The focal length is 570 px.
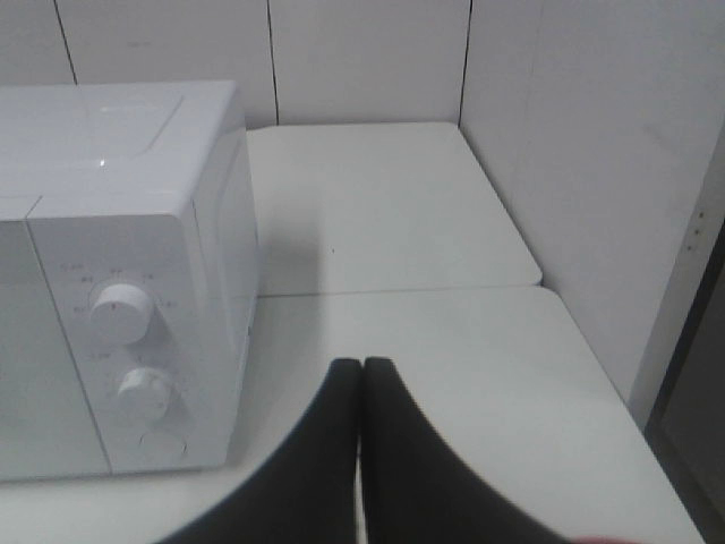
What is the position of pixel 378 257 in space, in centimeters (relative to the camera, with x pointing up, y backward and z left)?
(-0.8, -74.6, -2.1)

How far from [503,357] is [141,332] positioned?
36.9 cm

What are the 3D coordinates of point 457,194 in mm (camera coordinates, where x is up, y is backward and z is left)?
(89, -882, -146)

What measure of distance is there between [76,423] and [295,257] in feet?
1.18

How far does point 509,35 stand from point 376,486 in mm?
823

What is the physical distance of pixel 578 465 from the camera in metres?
0.48

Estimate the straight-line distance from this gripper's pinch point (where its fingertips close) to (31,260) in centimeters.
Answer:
31.6

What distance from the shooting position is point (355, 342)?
0.61 metres

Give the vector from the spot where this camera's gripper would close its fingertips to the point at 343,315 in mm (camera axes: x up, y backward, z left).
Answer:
(-42, -529, 22)

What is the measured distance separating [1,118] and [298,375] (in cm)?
34.9

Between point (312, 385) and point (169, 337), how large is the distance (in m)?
0.20

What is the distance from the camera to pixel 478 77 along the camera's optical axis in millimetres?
951

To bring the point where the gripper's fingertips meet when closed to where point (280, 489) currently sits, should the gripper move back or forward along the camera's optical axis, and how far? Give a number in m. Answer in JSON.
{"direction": "back", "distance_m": 0.051}

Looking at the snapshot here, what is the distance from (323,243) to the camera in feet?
2.54

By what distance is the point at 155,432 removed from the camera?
1.470 ft

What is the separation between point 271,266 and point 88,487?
32.8cm

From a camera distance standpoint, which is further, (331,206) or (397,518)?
(331,206)

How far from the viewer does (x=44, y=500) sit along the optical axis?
0.47 metres

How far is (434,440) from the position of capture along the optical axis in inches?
3.40

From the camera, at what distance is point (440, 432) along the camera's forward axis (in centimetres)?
51.4

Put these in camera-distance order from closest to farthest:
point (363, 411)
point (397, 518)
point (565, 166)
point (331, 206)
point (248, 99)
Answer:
point (397, 518), point (363, 411), point (565, 166), point (331, 206), point (248, 99)

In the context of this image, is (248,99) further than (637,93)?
Yes

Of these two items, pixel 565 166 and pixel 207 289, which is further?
pixel 565 166

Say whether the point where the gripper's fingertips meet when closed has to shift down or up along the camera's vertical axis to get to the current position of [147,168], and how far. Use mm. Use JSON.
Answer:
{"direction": "up", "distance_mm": 89}

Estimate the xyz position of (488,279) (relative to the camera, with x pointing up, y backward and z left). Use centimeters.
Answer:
(-3.4, -70.4, -15.6)

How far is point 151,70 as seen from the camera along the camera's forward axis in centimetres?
96.6

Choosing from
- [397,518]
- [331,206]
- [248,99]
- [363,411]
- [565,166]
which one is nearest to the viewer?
[397,518]
